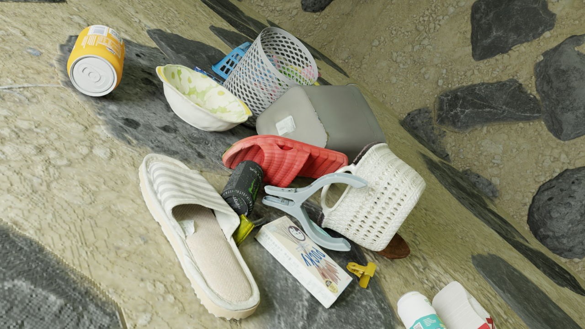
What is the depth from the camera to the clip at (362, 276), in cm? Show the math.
Edge pixels: (346, 266), (376, 266)
Actual size parallel to the image plane ≈ 5.2 cm
Apparent size = 376 - 346 = 30 px
Focal length ≈ 420 px
Distance from the camera = focal length × actual size / apparent size = 420 × 5.2 / 30 = 72.8 cm
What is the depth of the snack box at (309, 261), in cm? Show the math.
Edge pixels: (265, 224), (338, 296)
Actual size parallel to the image plane ≈ 15.8 cm
Apparent size = √((338 - 265)² + (296 - 224)²) = 103 px
Distance from the camera = focal length × actual size / apparent size = 420 × 15.8 / 103 = 64.4 cm
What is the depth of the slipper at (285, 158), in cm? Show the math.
Edge pixels: (222, 156), (347, 163)
Actual size parallel to the image plane ≈ 23.0 cm
Apparent size = √((347 - 222)² + (163 - 156)²) = 125 px
Distance from the camera = focal length × actual size / apparent size = 420 × 23.0 / 125 = 77.3 cm
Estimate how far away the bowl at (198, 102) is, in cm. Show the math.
Edge pixels: (156, 66), (241, 123)
Actual size parallel to the image plane ≈ 20.6 cm
Apparent size = √((241 - 156)² + (123 - 66)²) = 102 px
Distance from the camera = focal length × actual size / apparent size = 420 × 20.6 / 102 = 84.8 cm
